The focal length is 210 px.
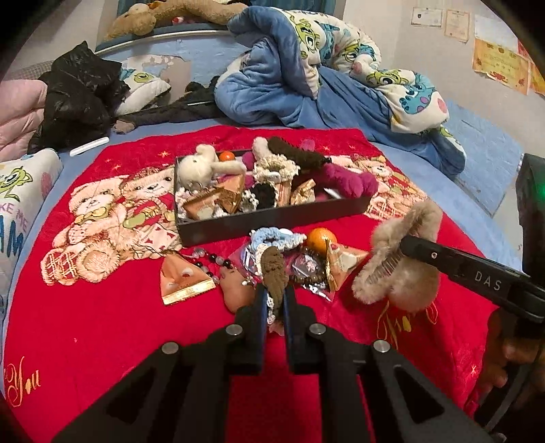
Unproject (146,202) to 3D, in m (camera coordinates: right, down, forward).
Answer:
(-0.211, -0.052, 0.298)

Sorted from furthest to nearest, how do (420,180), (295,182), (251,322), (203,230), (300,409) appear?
1. (420,180)
2. (295,182)
3. (203,230)
4. (300,409)
5. (251,322)

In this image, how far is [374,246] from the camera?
191 millimetres

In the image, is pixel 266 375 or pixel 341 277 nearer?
pixel 266 375

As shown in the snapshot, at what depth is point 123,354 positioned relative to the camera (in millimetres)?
133

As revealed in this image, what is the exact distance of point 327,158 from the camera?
0.965ft

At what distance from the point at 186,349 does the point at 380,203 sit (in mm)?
416

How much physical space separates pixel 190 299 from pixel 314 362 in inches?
6.50

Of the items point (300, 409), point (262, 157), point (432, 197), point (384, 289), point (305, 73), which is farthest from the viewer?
point (305, 73)

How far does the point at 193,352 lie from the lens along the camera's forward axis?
68mm

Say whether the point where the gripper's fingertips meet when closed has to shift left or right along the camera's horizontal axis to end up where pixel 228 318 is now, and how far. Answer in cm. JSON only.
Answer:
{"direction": "left", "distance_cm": 4.4}

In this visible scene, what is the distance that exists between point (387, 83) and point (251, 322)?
1.122 metres

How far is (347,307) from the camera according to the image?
21.1 cm

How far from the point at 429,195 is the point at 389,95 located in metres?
0.563

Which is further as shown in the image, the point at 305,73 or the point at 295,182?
the point at 305,73

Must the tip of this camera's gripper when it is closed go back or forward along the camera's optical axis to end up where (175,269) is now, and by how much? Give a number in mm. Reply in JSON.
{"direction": "forward", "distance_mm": 51}

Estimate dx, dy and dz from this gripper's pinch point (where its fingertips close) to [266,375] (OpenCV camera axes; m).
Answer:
(-0.006, 0.088, 0.021)

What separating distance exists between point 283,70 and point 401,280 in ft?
2.603

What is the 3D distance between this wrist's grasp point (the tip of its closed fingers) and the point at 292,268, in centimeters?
10.9

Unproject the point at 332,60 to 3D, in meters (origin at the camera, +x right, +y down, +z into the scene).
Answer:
(0.320, -0.936, 0.800)

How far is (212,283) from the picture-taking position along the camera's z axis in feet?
0.682

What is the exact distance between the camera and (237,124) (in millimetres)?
708

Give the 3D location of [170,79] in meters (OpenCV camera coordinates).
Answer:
(-0.567, -0.849, 0.810)

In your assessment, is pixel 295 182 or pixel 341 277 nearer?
pixel 341 277

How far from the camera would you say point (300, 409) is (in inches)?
5.12

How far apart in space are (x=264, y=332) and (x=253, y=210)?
0.200 meters

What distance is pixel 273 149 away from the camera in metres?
0.341
